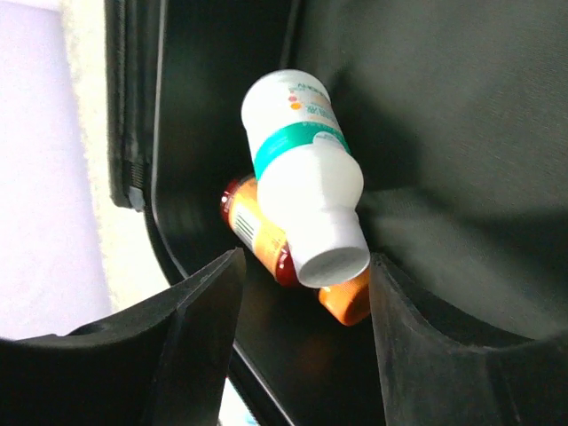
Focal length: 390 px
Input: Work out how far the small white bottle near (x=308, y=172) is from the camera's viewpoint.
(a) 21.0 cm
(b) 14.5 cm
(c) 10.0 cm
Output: b
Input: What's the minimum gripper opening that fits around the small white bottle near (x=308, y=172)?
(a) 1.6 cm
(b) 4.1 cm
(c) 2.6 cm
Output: b
